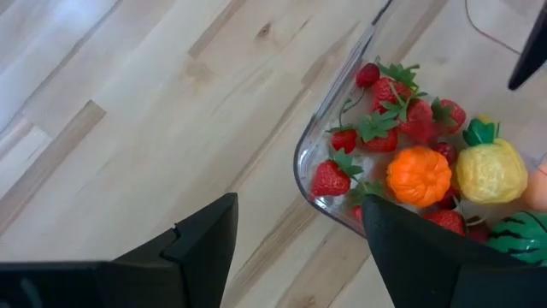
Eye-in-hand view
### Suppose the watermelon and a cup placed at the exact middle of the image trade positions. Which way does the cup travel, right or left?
Right

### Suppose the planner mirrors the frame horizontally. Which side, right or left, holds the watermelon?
Left

